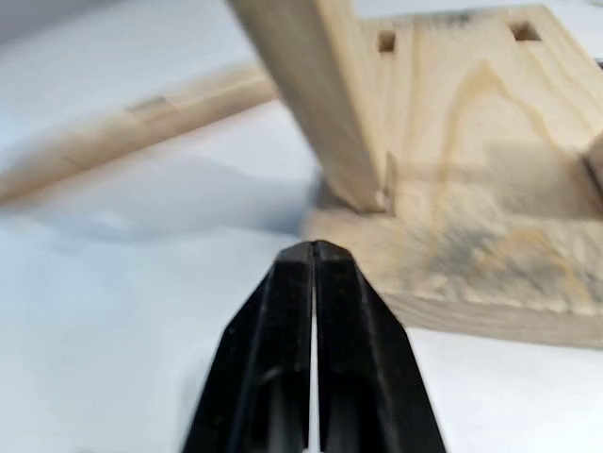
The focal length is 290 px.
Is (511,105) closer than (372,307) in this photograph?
No

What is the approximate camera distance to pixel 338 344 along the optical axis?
0.058 meters

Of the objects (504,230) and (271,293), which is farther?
(504,230)

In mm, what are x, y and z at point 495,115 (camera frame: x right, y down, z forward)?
(89, -59, 135)

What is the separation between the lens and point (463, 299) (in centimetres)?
9.1

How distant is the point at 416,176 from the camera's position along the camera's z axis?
11.7cm

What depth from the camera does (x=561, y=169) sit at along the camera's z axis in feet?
0.371

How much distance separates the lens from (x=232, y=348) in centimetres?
6.0

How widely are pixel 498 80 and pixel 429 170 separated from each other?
0.264ft

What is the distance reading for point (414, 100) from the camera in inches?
5.64

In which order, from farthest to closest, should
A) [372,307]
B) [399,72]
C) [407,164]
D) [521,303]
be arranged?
[399,72] → [407,164] → [521,303] → [372,307]

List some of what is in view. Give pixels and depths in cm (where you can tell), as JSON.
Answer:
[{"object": "seat board", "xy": [471, 189], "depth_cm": 11.0}, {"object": "leg", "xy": [321, 94]}]

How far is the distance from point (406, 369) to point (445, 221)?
2.56 inches

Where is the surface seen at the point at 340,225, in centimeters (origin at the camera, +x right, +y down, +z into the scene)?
(1.4, -0.7, 11.1)

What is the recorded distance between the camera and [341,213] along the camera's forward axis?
4.48 inches

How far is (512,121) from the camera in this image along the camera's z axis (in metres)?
0.131

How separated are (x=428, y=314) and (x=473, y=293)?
0.016m

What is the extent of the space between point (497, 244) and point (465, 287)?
0.021 m
